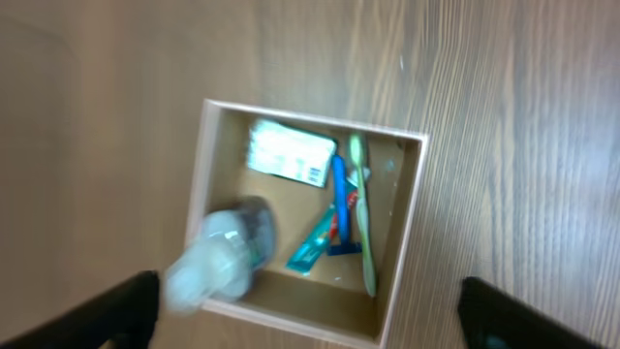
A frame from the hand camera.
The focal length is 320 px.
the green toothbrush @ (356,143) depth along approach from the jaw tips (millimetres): 237
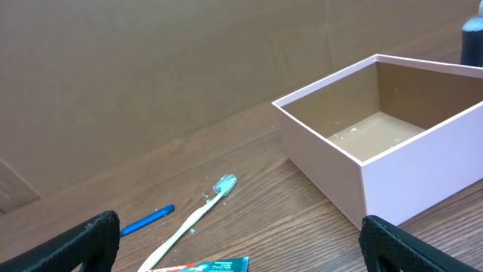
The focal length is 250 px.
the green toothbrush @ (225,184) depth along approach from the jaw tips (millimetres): 242
